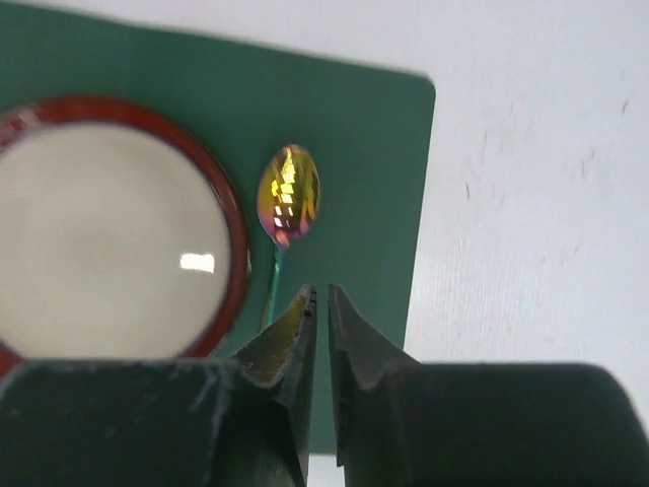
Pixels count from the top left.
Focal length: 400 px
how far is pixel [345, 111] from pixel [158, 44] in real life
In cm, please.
13.8
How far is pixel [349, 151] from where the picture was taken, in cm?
29.2
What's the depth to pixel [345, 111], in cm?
29.0
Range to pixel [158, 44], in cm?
27.1
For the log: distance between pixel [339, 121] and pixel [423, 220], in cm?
9.8
